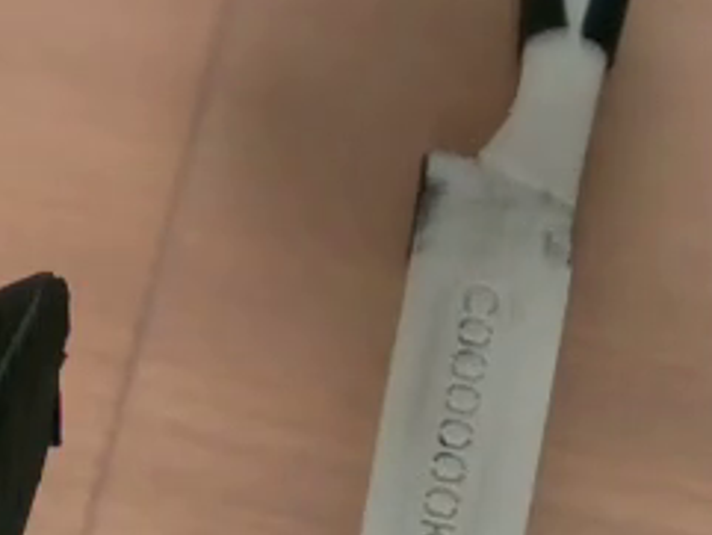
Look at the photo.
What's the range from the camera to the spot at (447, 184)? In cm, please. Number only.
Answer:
26.5
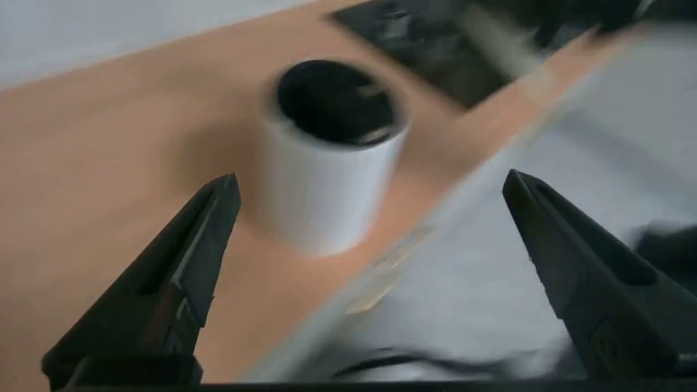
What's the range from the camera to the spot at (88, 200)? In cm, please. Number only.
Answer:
43.7
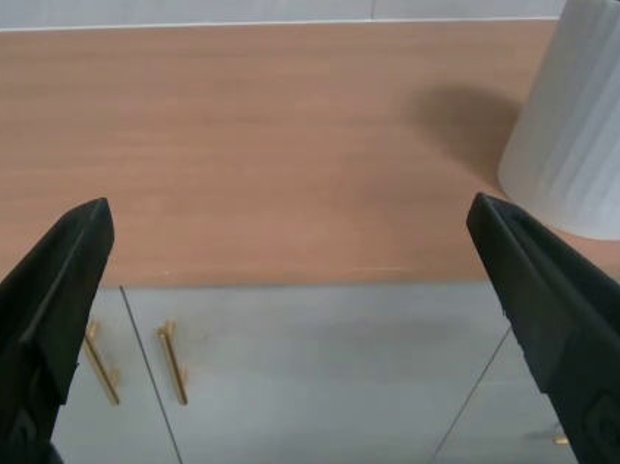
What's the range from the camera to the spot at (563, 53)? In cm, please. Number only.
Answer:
39.1
